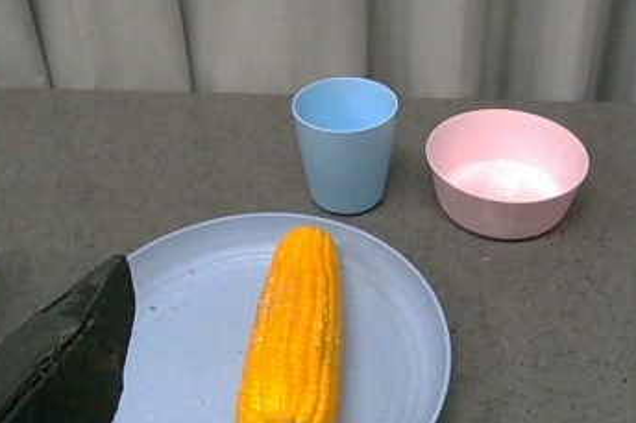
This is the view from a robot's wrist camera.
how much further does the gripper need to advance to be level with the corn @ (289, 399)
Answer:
0.161 meters
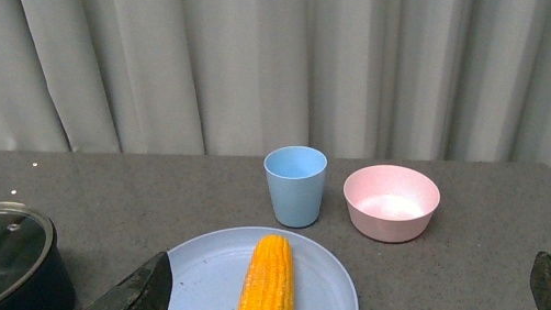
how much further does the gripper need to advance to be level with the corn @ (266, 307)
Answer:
0.193 meters
